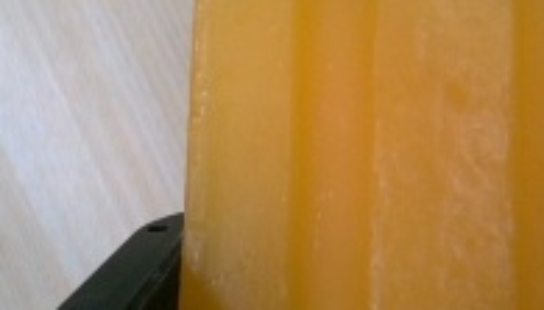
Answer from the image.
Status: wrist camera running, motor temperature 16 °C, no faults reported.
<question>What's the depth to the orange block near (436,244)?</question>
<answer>Approximately 7.1 centimetres.</answer>
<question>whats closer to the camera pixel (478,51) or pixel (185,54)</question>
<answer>Pixel (478,51).</answer>
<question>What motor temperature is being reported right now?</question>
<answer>16 °C</answer>
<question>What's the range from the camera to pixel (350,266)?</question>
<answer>Approximately 7.3 centimetres.</answer>
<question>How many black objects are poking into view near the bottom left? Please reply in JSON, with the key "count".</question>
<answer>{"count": 1}</answer>
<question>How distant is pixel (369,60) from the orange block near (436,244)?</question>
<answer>Approximately 2.5 centimetres.</answer>
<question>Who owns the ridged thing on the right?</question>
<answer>I can't tell from the photo who owns it.</answer>
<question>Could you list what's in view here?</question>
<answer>A ridged orange object, a dark gripper-like part, a pale wood-grain surface</answer>
